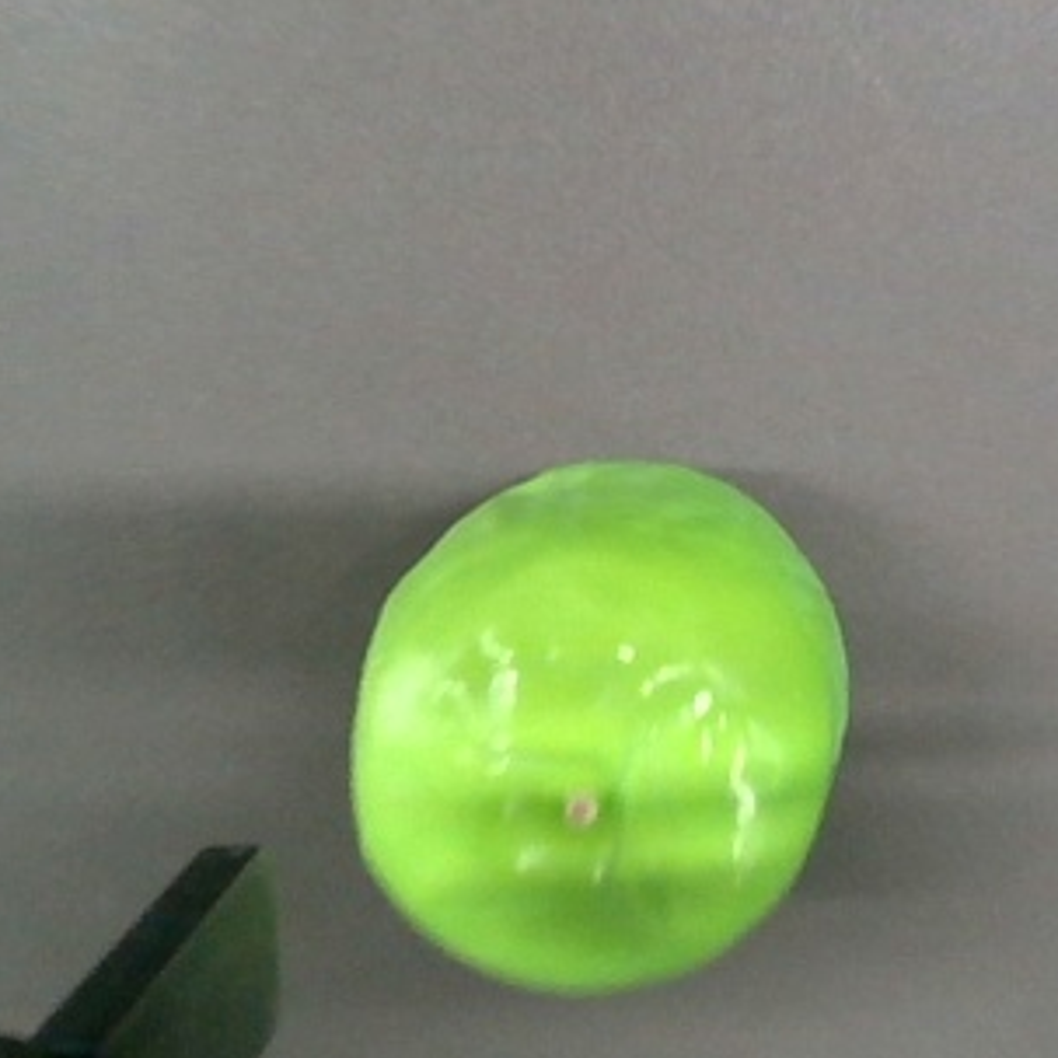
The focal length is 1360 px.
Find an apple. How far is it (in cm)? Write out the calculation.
Location: (602, 689)
Edge pixels: (366, 674), (833, 777)
Size in the image = √((833 − 366)² + (777 − 674)²) = 478 px
Actual size ≈ 6.1 cm
Distance = focal length × actual size / size in the image = 1360 × 6.1 / 478 = 17.4 cm
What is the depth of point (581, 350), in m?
0.236
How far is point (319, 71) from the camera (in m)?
0.229
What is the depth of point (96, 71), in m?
0.229
